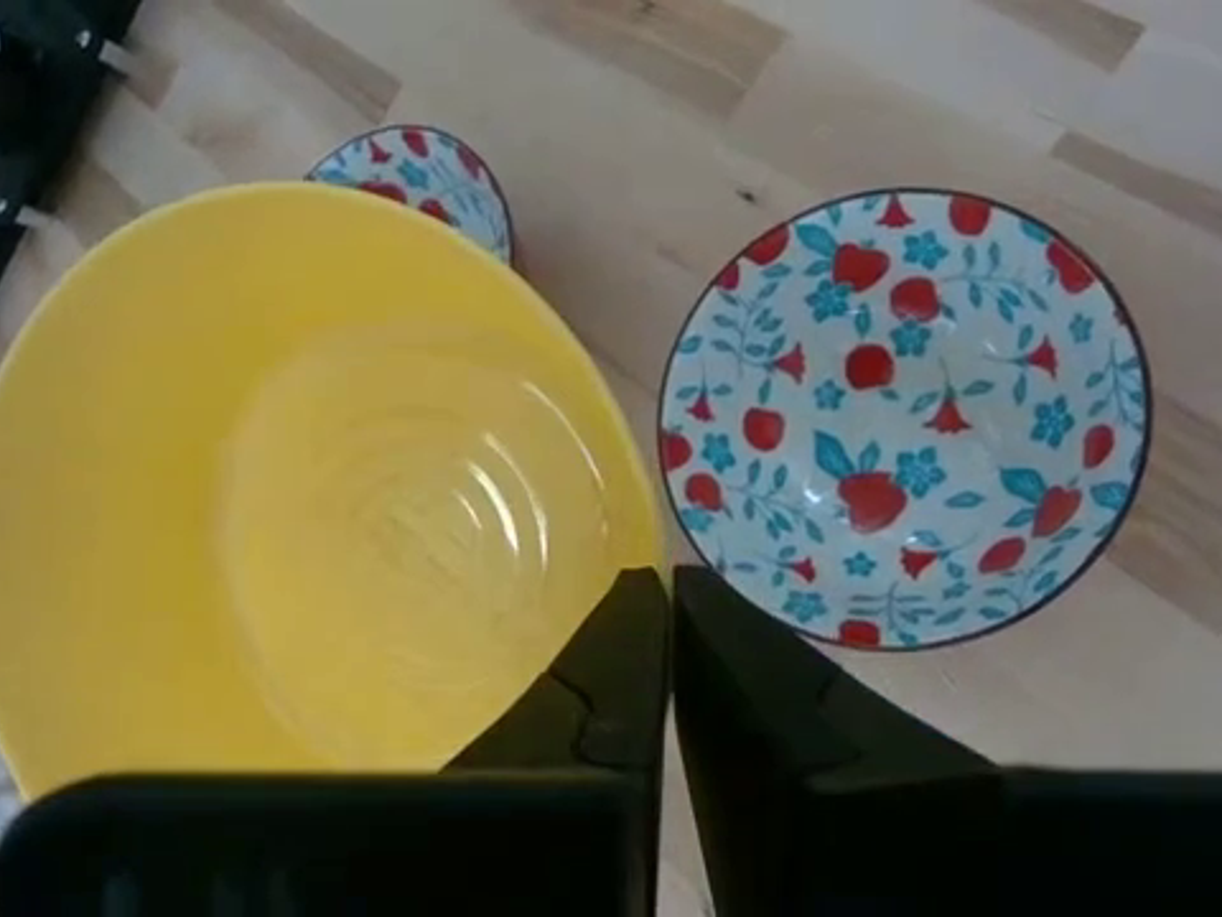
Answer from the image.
Do you know how wide the floral mini bowl @ (905, 416) is?
(A) 0.12 m (B) 0.18 m
-> (A)
Need the closer of the floral mini bowl @ (905, 416) and the yellow bowl @ (311, 513) to the camera.
(A) the yellow bowl (B) the floral mini bowl
-> (A)
